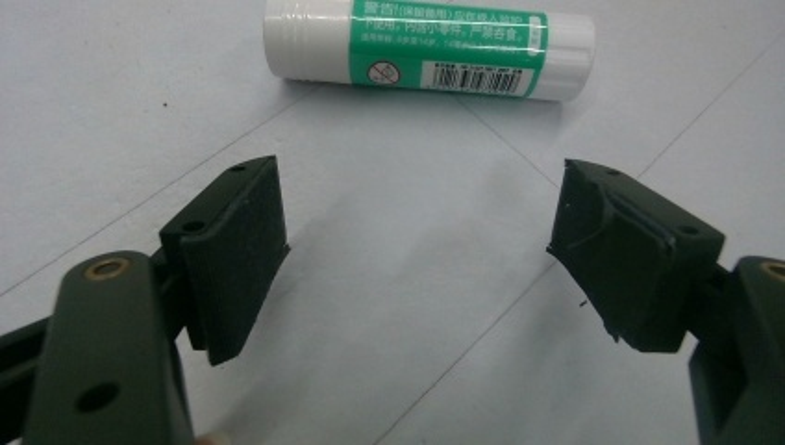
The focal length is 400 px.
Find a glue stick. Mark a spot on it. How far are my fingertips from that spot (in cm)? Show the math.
Where the fingertips would meet: pixel (410, 205), depth ≈ 10.8 cm
Glue stick: pixel (428, 47), depth ≈ 11.6 cm
Ahead = object depth − fingertip depth = 11.6 − 10.8 = 0.8 cm
Right of the fingertips ≈ 0.6 cm
Down from the fingertips ≈ -4.6 cm
Total distance = √(ahead² + right² + down²) = √(0.8² + 0.6² + (-4.6)²) = 4.7 cm
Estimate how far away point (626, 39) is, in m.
0.146
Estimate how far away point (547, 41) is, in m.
0.115
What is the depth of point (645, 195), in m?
0.080
